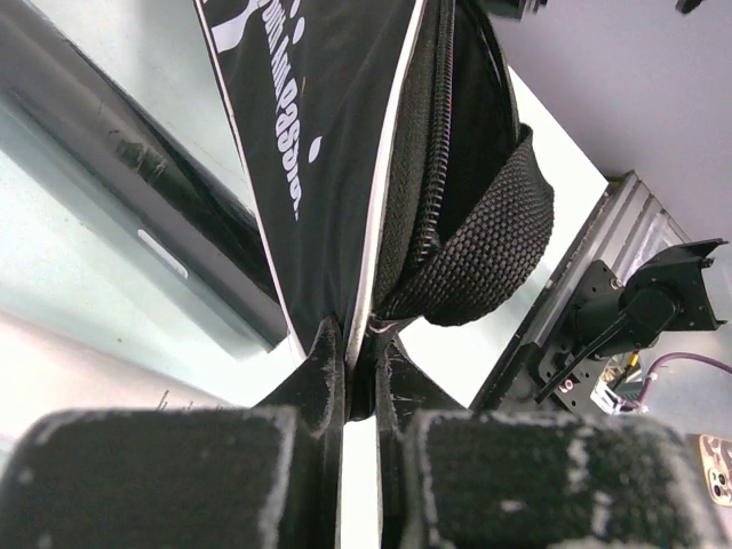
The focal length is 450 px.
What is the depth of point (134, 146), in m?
0.290
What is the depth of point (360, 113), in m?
0.138
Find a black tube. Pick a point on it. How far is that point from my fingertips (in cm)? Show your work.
Where the fingertips would meet: pixel (363, 326), depth: about 14.9 cm
Black tube: pixel (52, 85), depth: about 28.3 cm
Ahead = object depth - fingertip depth = 28.3 - 14.9 = 13.4 cm
Right of the fingertips: about -20.0 cm
Down from the fingertips: about -13.7 cm
Straight-line distance = sqrt(ahead^2 + right^2 + down^2) = sqrt(13.4^2 + (-20.0)^2 + (-13.7)^2) = 27.7 cm
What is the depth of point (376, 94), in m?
0.133
